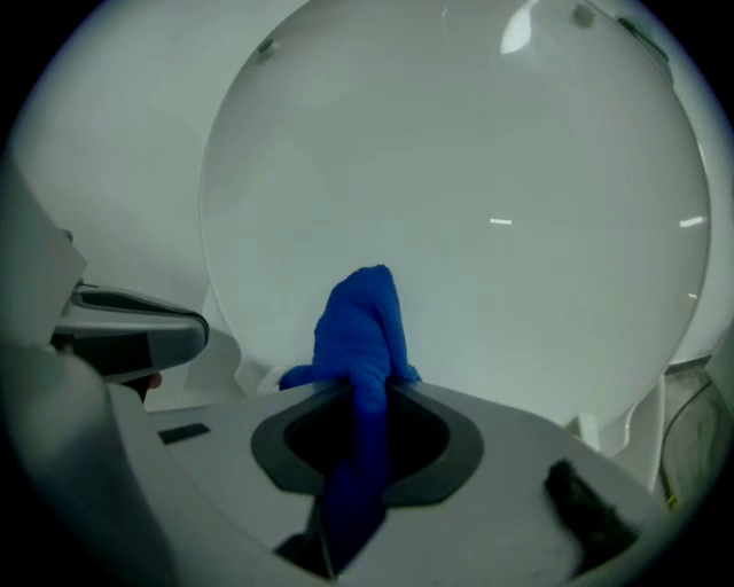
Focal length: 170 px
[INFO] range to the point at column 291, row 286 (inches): 5.1
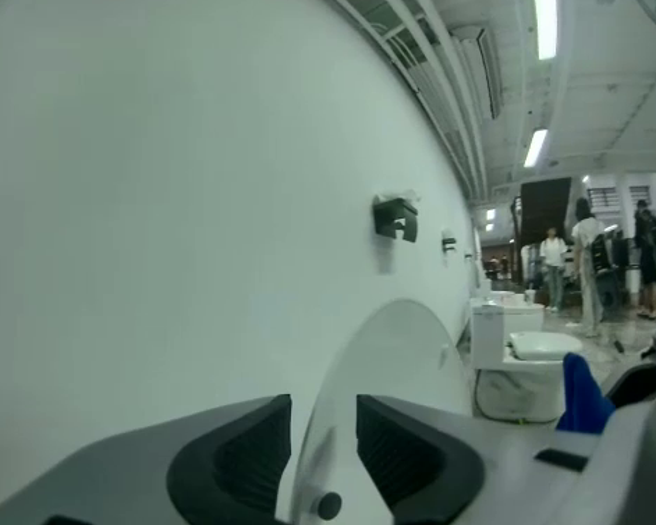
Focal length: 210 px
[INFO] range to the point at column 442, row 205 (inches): 69.2
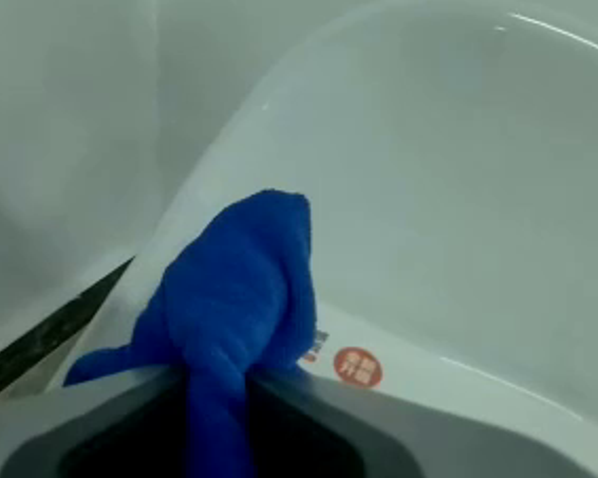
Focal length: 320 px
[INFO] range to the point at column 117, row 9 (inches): 15.1
